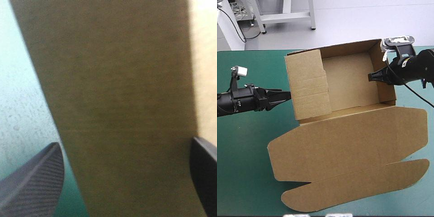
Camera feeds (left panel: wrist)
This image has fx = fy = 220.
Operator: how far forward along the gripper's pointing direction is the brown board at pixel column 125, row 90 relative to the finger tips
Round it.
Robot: The brown board at pixel column 125, row 90 is 0.01 m ahead.
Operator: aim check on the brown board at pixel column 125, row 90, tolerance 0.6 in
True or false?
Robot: False
